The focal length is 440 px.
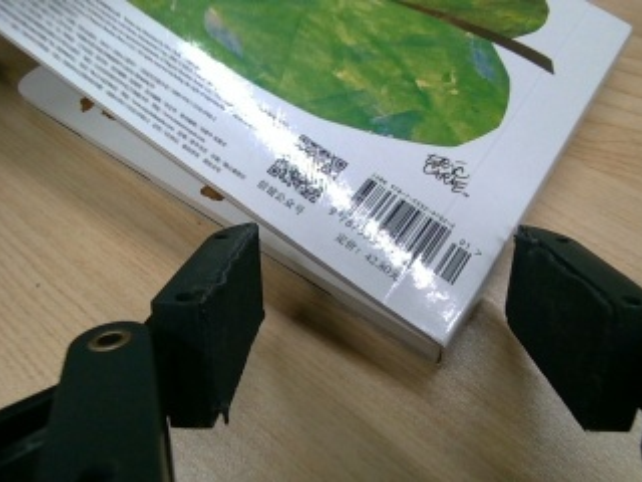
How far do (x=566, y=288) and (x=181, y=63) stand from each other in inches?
4.32

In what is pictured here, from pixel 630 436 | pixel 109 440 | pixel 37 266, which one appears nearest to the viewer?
pixel 109 440

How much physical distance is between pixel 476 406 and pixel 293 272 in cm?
5.7

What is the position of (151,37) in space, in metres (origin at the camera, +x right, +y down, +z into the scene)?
(-0.047, -0.057, 0.124)

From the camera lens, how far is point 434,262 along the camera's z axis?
99mm

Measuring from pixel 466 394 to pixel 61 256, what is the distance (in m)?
0.12

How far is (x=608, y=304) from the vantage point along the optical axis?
0.06 m

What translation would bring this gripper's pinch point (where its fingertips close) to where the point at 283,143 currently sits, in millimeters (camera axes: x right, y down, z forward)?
(-26, -31, 1)

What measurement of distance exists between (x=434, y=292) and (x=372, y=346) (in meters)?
0.02

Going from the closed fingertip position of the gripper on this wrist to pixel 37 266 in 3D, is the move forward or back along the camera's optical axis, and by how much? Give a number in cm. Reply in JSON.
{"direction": "forward", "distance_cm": 2.1}

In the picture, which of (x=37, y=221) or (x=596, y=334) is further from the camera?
(x=37, y=221)

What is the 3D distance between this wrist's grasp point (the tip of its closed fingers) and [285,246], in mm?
27

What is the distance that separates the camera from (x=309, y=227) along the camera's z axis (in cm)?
10.3

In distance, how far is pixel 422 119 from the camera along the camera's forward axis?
0.12m

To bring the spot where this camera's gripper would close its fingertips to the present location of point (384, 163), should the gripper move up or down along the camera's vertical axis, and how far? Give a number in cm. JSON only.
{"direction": "up", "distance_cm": 2.6}

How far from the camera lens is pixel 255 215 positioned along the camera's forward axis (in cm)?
10.5

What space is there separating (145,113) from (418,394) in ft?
0.32

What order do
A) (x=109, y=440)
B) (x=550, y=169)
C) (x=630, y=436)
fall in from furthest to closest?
(x=550, y=169) > (x=630, y=436) > (x=109, y=440)

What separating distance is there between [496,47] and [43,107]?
0.535 feet

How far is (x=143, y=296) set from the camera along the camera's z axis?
0.12m

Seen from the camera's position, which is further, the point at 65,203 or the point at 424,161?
the point at 65,203

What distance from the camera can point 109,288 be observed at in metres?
0.13

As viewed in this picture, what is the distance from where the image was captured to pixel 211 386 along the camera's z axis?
0.07 metres

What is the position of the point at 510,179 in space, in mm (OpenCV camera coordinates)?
(48, -16, 108)

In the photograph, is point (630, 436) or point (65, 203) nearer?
point (630, 436)

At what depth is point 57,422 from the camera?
0.05m

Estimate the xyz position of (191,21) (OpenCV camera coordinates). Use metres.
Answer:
(-0.037, -0.063, 0.126)
